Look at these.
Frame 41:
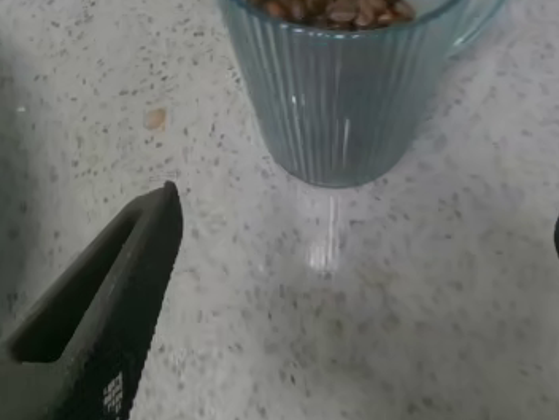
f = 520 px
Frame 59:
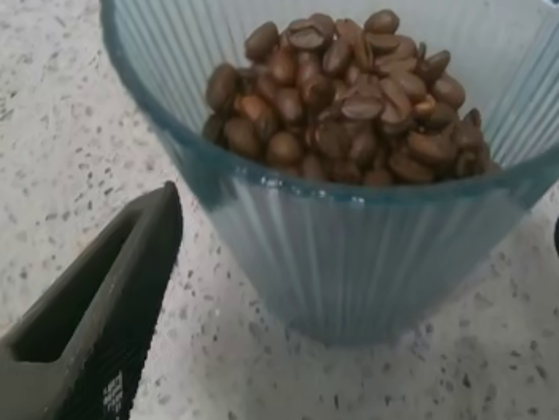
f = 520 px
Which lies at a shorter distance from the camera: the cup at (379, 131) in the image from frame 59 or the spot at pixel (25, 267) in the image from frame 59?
The cup at (379, 131) in the image from frame 59
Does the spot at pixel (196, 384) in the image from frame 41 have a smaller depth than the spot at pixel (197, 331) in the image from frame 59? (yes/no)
No
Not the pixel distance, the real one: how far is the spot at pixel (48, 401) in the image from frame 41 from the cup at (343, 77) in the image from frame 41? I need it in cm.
11.5 centimetres
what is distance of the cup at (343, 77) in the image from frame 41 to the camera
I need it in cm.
15.3 centimetres
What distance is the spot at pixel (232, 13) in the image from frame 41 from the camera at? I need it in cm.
15.0 centimetres
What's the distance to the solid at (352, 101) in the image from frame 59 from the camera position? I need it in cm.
12.6 centimetres
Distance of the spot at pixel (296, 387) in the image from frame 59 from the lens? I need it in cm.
15.5 centimetres
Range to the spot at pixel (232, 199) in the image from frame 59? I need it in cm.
7.5 centimetres
